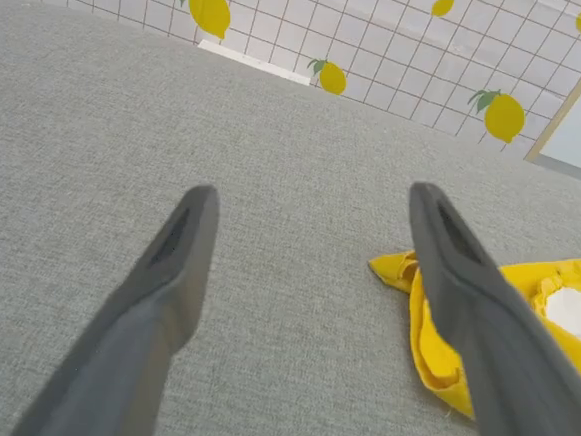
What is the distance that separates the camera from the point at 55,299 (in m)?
0.195

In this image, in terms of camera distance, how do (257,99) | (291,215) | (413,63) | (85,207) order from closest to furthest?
(85,207)
(291,215)
(257,99)
(413,63)

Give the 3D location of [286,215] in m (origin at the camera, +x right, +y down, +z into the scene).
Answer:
(-0.002, -0.002, 0.263)

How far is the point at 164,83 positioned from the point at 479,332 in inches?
12.00

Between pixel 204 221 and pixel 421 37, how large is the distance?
32.71 inches

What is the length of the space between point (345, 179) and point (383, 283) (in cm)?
8.2

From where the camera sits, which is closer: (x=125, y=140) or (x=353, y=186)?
(x=125, y=140)

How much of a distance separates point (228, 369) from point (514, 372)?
143mm

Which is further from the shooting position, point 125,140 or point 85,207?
point 125,140

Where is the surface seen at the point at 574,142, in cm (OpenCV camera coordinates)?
(65.9, -17.6, 110.6)

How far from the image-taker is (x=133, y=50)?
36.3cm

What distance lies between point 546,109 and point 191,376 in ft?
2.942

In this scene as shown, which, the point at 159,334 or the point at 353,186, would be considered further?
the point at 353,186

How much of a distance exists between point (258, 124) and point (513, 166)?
0.231 metres

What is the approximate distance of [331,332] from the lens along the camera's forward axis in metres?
0.219

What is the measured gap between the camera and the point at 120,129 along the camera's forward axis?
0.918ft

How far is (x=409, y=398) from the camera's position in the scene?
206 millimetres

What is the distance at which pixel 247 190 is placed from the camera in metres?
0.269

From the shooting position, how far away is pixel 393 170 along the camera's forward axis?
331 mm

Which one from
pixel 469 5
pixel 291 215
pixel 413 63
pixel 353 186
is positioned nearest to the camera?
pixel 291 215

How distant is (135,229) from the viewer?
22.9 cm

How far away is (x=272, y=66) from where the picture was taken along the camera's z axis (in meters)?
0.898

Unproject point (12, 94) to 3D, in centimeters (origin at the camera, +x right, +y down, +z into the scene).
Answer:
(-16.3, -7.3, 27.9)
